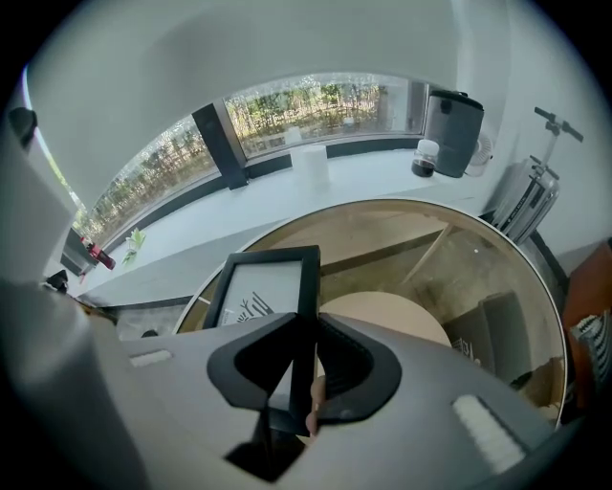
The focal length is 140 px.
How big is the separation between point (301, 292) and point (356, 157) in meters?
0.563

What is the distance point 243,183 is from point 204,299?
0.455 meters

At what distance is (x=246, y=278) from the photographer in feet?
0.434

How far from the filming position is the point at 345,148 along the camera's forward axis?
495 mm

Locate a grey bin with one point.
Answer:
(451, 120)

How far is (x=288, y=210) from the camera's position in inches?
13.91

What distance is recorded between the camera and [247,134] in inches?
18.67

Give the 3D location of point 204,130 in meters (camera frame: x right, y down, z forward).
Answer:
(-0.306, -0.335, 0.306)

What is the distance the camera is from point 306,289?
118mm

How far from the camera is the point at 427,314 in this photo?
28.0cm

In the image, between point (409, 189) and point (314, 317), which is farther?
point (409, 189)

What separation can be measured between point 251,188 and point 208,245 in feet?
0.816

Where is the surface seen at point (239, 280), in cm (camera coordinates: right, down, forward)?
(-6.7, 3.7, 13.2)

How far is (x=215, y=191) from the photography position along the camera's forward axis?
0.523 metres

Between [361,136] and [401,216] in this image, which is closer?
[401,216]

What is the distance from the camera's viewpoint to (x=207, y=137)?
1.061 feet

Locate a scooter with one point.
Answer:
(535, 192)

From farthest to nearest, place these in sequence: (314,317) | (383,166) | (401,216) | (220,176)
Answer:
(220,176)
(383,166)
(401,216)
(314,317)
